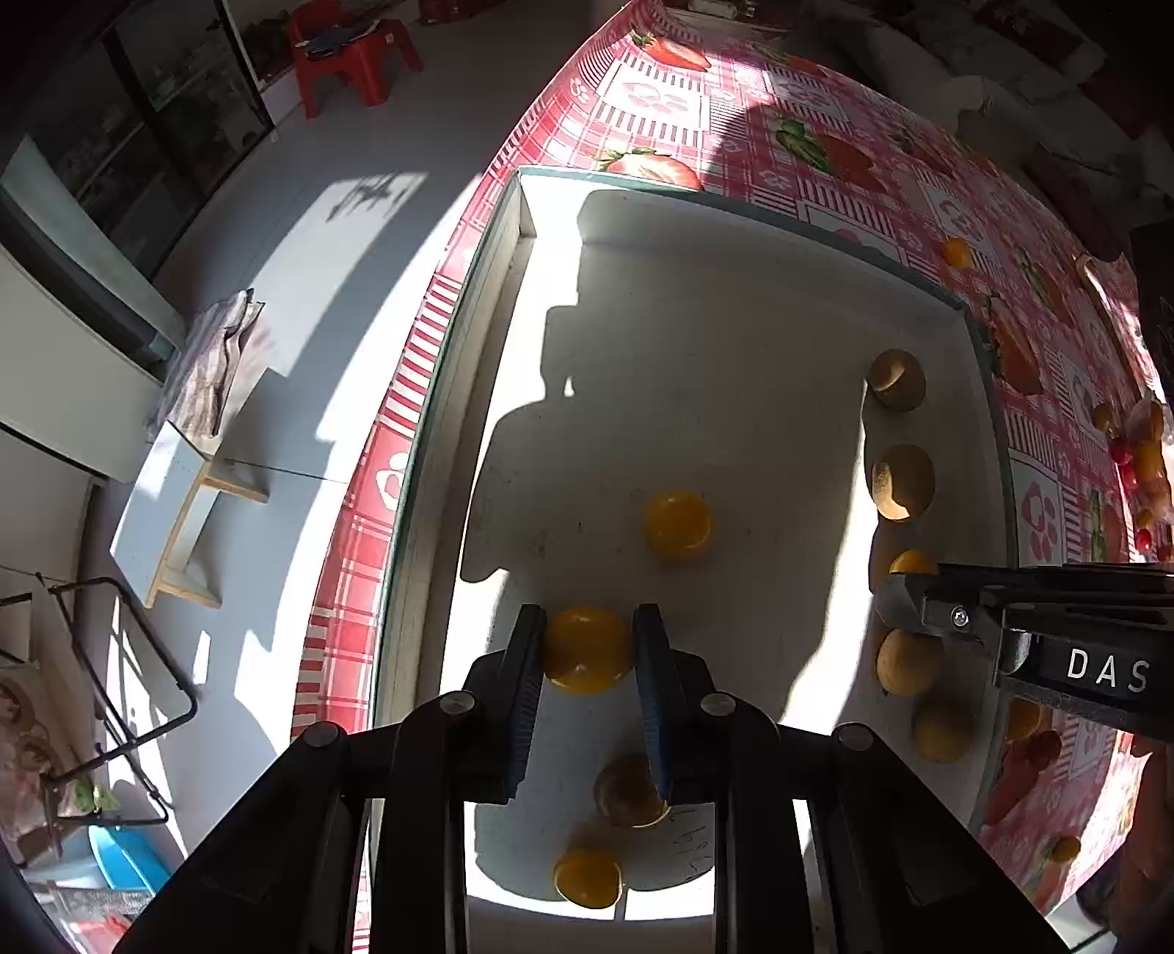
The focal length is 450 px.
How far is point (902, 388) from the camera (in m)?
0.141
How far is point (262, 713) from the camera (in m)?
0.589
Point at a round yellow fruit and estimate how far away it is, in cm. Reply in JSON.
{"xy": [588, 641], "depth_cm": 10.9}
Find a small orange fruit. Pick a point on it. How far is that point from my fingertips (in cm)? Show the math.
Where the fingertips would meet: pixel (590, 619), depth ≈ 13.1 cm
Small orange fruit: pixel (679, 525), depth ≈ 12.2 cm
Ahead = object depth - fingertip depth = 12.2 - 13.1 = -0.9 cm
Right of the fingertips ≈ 2.4 cm
Down from the fingertips ≈ -2.8 cm
Total distance = sqrt(ahead^2 + right^2 + down^2) = sqrt((-0.9)^2 + 2.4^2 + (-2.8)^2) = 3.8 cm
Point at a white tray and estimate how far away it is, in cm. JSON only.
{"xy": [642, 343], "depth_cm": 15.1}
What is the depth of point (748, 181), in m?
0.190
